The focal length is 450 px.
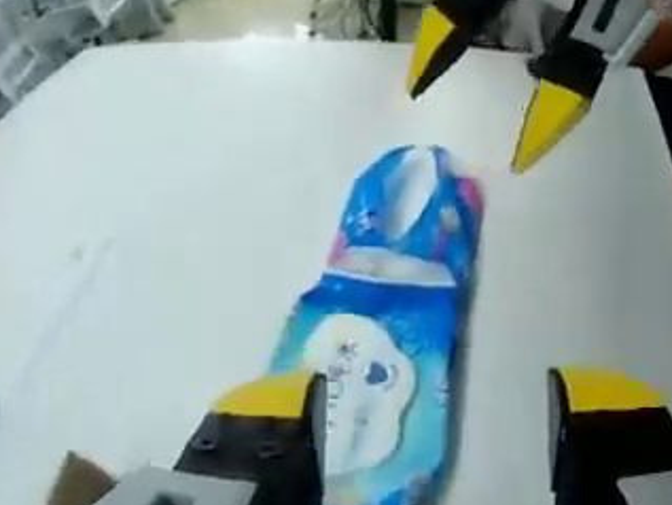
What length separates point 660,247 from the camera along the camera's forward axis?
31.7 cm

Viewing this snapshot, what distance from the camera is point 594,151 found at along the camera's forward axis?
40.8 cm

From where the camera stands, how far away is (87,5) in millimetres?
2253

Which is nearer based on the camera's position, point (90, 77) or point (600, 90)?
point (600, 90)

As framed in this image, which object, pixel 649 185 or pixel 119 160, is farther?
pixel 119 160

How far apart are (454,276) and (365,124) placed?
0.256 meters

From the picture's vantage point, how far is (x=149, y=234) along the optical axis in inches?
17.41

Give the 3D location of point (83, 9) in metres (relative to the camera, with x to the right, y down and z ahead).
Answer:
(-1.733, -1.404, 2.250)

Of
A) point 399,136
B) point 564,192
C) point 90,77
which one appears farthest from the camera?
point 90,77

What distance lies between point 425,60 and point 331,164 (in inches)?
10.19

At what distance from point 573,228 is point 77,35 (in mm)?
3079

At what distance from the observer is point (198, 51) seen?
735 mm

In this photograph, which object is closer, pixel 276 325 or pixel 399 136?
pixel 276 325

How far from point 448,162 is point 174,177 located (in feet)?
1.042

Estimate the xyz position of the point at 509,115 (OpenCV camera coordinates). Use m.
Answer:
(0.198, -0.156, 0.468)

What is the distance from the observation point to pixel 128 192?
1.625ft

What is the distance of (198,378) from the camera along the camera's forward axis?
33.1cm

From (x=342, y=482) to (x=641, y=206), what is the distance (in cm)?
35.2

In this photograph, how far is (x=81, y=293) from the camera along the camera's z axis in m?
0.404

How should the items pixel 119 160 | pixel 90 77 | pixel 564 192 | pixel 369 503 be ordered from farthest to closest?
1. pixel 90 77
2. pixel 119 160
3. pixel 564 192
4. pixel 369 503

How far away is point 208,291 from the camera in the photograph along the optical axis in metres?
0.383

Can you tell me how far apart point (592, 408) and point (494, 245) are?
28.7 centimetres

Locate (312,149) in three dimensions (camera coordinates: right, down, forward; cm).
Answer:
(-2.7, -11.2, 48.6)
